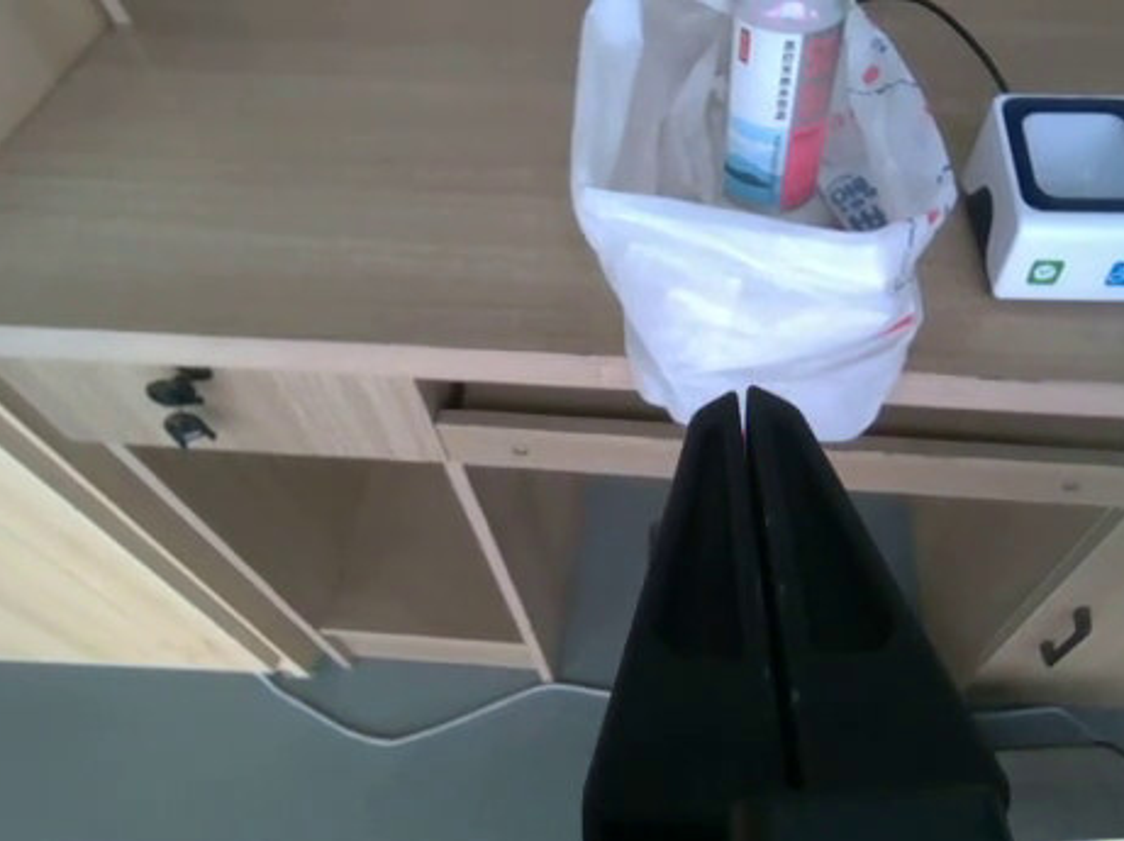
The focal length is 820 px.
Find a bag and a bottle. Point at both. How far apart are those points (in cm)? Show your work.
Bag: pixel (774, 303), depth ≈ 37.4 cm
Bottle: pixel (786, 47), depth ≈ 38.2 cm
Gap in the image plane ≈ 12.3 cm
Depth gap = 38.2 − 37.4 = 0.8 cm
Straight-line distance = √(gap in the image plane² + depth gap²) = √(12.3² + 0.8²) = 12.3 cm
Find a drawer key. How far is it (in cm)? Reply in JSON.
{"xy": [1061, 649], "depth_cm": 75.8}
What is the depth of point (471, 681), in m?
1.084
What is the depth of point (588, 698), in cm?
107.3
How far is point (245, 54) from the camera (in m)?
0.638
